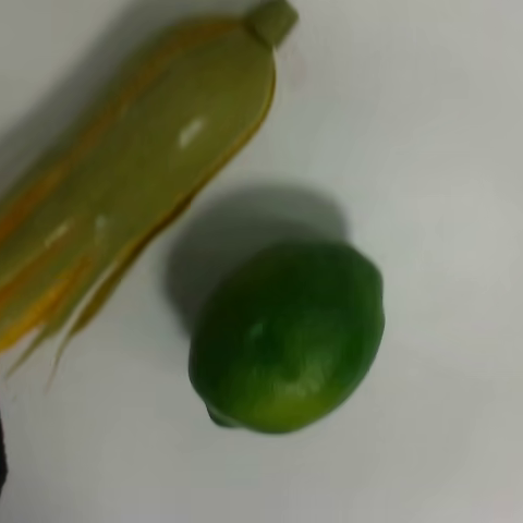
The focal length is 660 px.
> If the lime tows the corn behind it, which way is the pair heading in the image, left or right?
right
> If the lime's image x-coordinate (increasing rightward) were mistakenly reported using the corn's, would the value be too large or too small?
too small
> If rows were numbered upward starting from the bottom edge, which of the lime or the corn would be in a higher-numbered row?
the corn
